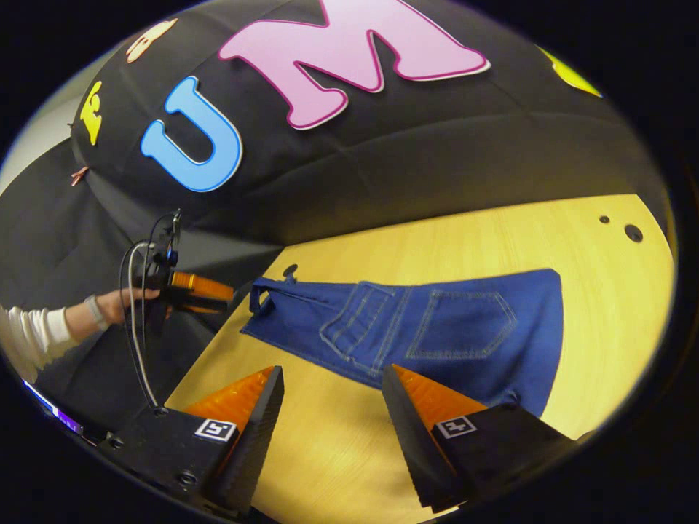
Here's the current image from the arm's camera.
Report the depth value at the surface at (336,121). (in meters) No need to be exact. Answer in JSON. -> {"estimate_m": 0.33}
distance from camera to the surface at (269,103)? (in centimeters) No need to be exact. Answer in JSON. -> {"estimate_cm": 31}
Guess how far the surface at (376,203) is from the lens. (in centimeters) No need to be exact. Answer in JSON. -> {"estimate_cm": 47}
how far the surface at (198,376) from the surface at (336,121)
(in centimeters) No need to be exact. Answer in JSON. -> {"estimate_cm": 77}
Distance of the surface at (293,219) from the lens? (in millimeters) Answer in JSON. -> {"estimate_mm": 579}
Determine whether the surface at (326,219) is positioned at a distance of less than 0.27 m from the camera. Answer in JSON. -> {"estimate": false}
